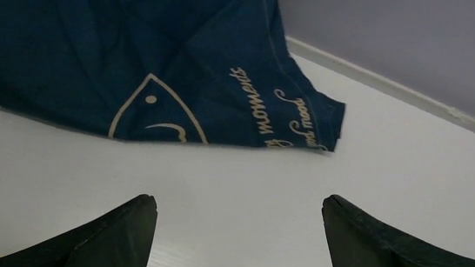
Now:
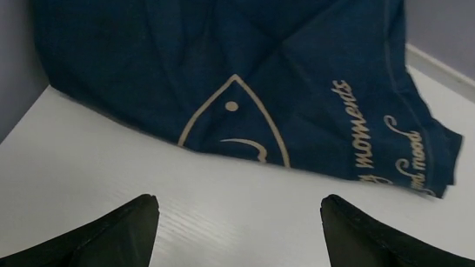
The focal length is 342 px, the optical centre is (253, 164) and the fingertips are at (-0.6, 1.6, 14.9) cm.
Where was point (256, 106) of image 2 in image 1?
[171, 96]
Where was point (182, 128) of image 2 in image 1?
[110, 122]
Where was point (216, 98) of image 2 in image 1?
[137, 95]
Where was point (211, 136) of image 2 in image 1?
[137, 126]
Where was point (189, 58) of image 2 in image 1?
[108, 64]
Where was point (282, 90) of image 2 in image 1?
[190, 80]
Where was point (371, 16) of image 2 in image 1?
[253, 16]
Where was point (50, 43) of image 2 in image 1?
out of view
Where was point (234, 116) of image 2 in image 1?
[154, 106]
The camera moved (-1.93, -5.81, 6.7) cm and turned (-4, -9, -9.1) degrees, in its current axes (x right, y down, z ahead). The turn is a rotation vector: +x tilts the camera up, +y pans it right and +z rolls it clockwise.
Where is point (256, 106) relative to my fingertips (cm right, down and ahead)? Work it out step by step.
In image 1: (171, 96)
Lens distortion: small
Corrected for the turn = (171, 96) rotated by (4, 9, 9.1) degrees = (239, 65)
Parallax in y = 65 - 106 = -41 px
Pixels from centre = 65 - 164 = -99 px
Depth = (focal length * move down - pixels from centre * move ahead) / parallax = (342 * (-5.81) - (-99) * 6.7) / (-41) = (-1987.02 - (-663.3)) / (-41) = -1323.72 / (-41) = 32.3 cm
Right of the camera = (x - centre x) * depth / focal length = (256 - 253) * 32.3 / 342 = 0.3 cm
Down from the camera = (y - centre y) * depth / focal length = (106 - 164) * 32.3 / 342 = -5.5 cm
Offset = (right, down, depth) - fingertips = (0.3, -5.5, 32.3) - (-0.6, 1.6, 14.9) = (0.9, -7.1, 17.4) cm
Between the fingers? no
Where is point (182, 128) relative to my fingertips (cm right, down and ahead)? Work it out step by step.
In image 1: (110, 122)
Lens distortion: small
Corrected for the turn = (110, 122) rotated by (4, 9, 9.1) degrees = (178, 83)
Parallax in y = 83 - 128 = -45 px
Pixels from centre = 83 - 164 = -81 px
Depth = (focal length * move down - pixels from centre * move ahead) / parallax = (342 * (-5.81) - (-81) * 6.7) / (-45) = (-1987.02 - (-542.7)) / (-45) = -1444.32 / (-45) = 32.1 cm
Right of the camera = (x - centre x) * depth / focal length = (182 - 253) * 32.1 / 342 = -6.7 cm
Down from the camera = (y - centre y) * depth / focal length = (128 - 164) * 32.1 / 342 = -3.4 cm
Offset = (right, down, depth) - fingertips = (-6.7, -3.4, 32.1) - (-0.6, 1.6, 14.9) = (-6.1, -5.0, 17.2) cm
Between the fingers? no
